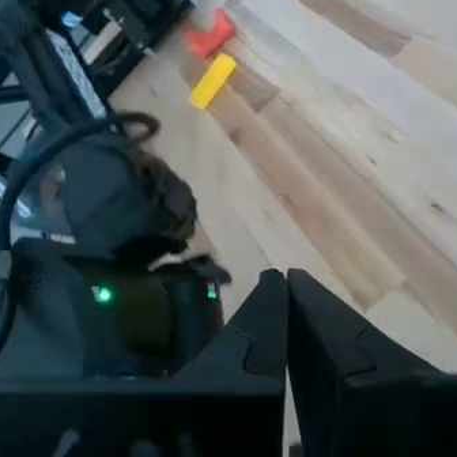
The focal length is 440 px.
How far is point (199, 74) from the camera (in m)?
0.614
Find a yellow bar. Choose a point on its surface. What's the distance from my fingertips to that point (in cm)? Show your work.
Where the fingertips would meet: pixel (282, 292), depth: about 10.9 cm
Yellow bar: pixel (225, 64), depth: about 57.1 cm
Forward = object depth - fingertip depth = 57.1 - 10.9 = 46.2 cm
Right of the fingertips: about -3.0 cm
Down from the fingertips: about -21.6 cm
Distance = sqrt(forward^2 + right^2 + down^2) = sqrt(46.2^2 + (-3.0)^2 + (-21.6)^2) = 51.1 cm
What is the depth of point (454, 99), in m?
0.387
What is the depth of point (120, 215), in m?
0.271
